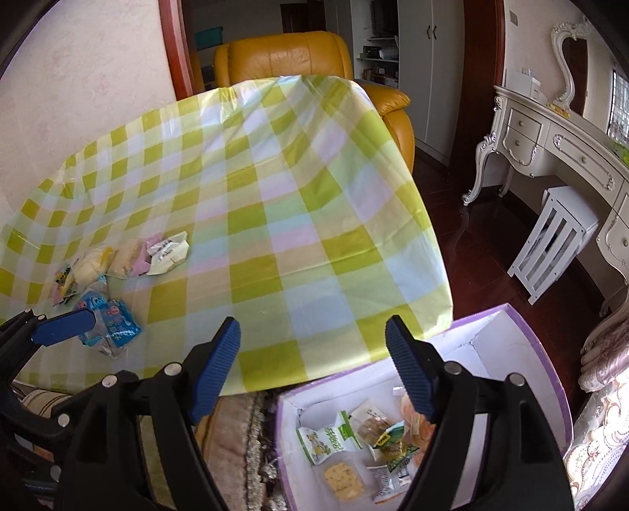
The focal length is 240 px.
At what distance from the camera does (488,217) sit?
47.31 inches

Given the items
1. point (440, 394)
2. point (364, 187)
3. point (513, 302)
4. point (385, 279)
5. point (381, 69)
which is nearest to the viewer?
point (440, 394)

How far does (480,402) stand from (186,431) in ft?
0.30

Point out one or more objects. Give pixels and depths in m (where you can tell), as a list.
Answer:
- green-and-white packet [328,438]: 0.222 m
- square cracker [343,481]
- desk [275,221]: 0.318 m
- white crumpled wrapper [167,257]: 0.251 m

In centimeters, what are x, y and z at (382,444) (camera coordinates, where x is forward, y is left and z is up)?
(20.4, -7.7, -20.7)

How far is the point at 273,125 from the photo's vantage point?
1.448 ft

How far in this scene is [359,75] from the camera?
2.31 m

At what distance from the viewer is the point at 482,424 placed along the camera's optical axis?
0.720 feet

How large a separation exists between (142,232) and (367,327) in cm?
38.4

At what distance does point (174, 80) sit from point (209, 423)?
34.33 inches

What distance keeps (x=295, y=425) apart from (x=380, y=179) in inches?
11.97

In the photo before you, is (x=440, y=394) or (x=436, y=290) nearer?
(x=440, y=394)

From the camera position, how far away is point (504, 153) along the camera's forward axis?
2.847 ft

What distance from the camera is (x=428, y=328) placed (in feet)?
0.67

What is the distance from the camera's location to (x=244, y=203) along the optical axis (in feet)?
1.16

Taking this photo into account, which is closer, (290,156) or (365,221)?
(365,221)

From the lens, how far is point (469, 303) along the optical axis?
0.84 metres

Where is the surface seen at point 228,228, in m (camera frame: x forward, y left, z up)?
(0.318, 0.116, 0.041)
